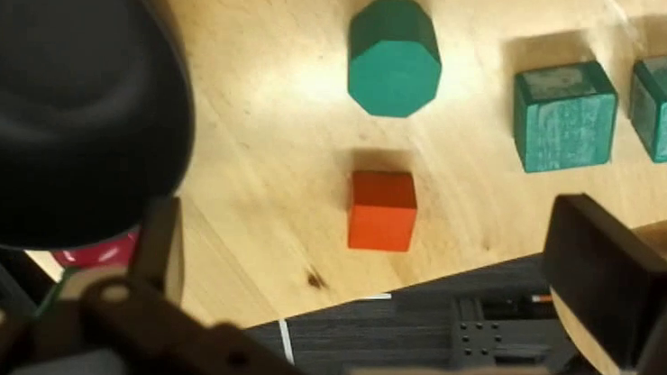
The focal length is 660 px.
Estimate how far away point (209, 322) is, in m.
0.459
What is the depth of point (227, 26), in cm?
32.3
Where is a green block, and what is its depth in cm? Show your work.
Position in the image: (564, 95)
Endpoints: (559, 66), (572, 166)
Size in the image = sqrt((572 - 559)^2 + (166 - 66)^2) = 101 px
Actual size ≈ 5.0 cm
Distance = focal length * actual size / size in the image = 660 * 5.0 / 101 = 32.7 cm
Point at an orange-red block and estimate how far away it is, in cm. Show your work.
Position in the image: (384, 200)
Endpoints: (380, 250), (384, 172)
Size in the image = sqrt((384 - 380)^2 + (250 - 172)^2) = 78 px
Actual size ≈ 4.4 cm
Distance = focal length * actual size / size in the image = 660 * 4.4 / 78 = 37.2 cm
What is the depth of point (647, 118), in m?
0.318
